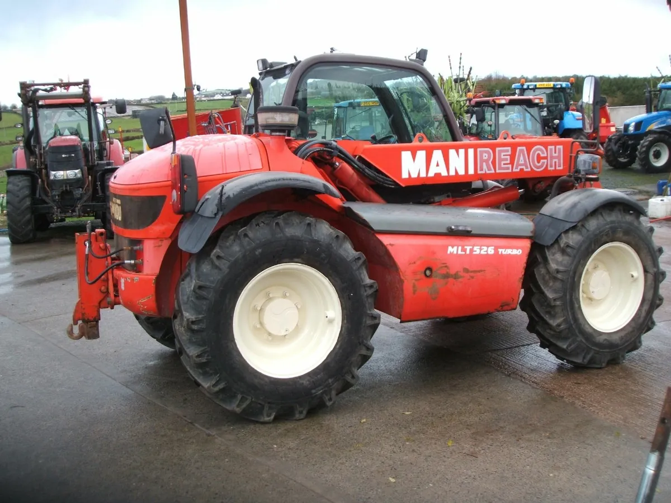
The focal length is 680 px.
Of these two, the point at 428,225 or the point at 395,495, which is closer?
the point at 395,495

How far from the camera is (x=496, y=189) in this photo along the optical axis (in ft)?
18.1

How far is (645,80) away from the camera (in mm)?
32750

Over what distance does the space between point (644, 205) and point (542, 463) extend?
1202cm

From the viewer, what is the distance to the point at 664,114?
19.3 metres

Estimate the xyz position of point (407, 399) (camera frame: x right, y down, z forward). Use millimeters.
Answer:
(463, 953, 4395)

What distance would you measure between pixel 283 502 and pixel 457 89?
522 inches

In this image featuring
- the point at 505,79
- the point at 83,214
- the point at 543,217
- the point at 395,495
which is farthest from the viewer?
the point at 505,79

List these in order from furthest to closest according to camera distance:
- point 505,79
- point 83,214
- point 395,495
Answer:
1. point 505,79
2. point 83,214
3. point 395,495

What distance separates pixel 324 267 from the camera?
401 cm

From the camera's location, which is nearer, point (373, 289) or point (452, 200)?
point (373, 289)

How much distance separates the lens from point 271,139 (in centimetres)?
432

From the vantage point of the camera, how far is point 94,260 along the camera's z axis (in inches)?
172

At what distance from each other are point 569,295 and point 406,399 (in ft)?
4.41

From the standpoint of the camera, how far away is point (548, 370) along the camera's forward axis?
4902mm

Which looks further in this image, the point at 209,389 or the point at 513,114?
the point at 513,114

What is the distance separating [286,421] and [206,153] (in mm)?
1690

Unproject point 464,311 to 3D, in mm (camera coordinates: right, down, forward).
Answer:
(858, 395, 4523)

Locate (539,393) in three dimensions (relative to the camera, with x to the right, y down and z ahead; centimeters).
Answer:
(133, 93, 446)

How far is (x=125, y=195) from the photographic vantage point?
13.8ft

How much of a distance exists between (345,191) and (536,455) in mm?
2133

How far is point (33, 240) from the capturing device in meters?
11.7

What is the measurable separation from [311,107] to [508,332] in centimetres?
259
